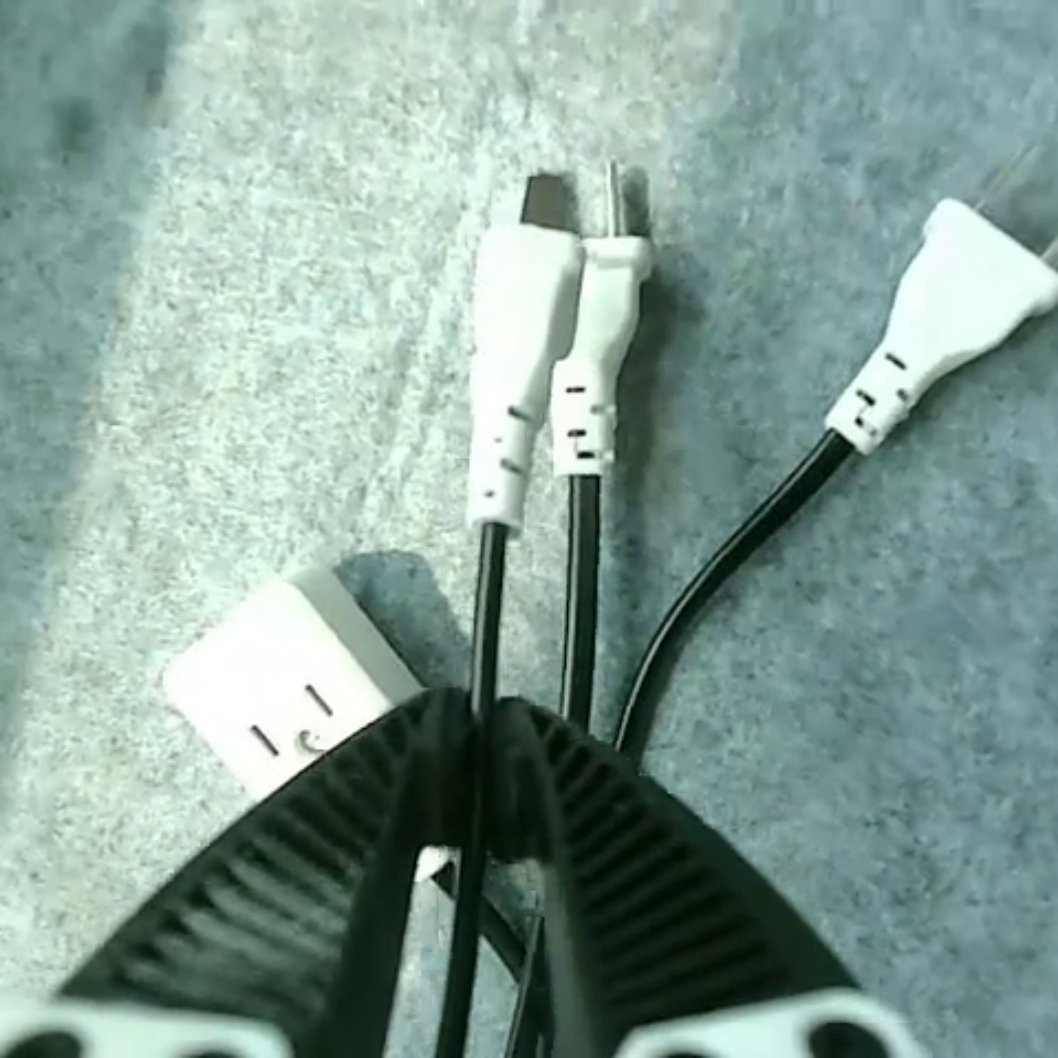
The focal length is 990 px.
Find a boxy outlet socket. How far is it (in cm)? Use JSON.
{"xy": [274, 682], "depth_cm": 16.8}
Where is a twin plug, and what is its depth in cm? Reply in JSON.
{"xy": [596, 342], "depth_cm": 17.3}
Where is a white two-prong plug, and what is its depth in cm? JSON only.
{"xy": [521, 333], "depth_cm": 17.3}
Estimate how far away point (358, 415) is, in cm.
19.1
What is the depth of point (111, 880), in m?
0.206
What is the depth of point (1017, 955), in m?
0.171
